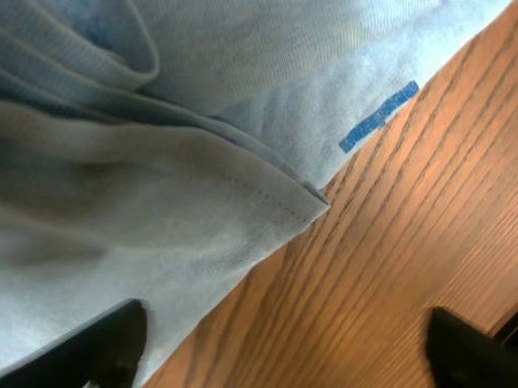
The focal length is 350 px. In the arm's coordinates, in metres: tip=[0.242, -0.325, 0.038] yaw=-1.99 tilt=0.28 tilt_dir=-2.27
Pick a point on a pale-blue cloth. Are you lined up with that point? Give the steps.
Pale-blue cloth: pixel (157, 120)
Going straight down, the gripper lands at: (257, 231)
Offset right in the image: about -0.027 m
Offset up in the image: about 0.046 m
Image right, in the arm's axes = (cos(yaw), sin(yaw)) = (cos(-1.99), sin(-1.99)) = (-0.407, -0.913)
Image up, in the arm's axes = (-sin(yaw), cos(yaw)) = (0.913, -0.407)
Move = offset right * image right + offset up * image up = -0.027 * (-0.407, -0.913) + 0.046 * (0.913, -0.407) = (0.053, 0.006) m
New position = tip + move = (0.242, -0.325) + (0.053, 0.006) = (0.295, -0.319) m
Distance to move = sqrt(0.053^2 + 0.006^2) = 0.053 m
Lined up (within 0.02 m)? 0.053 >= 0.02, so no
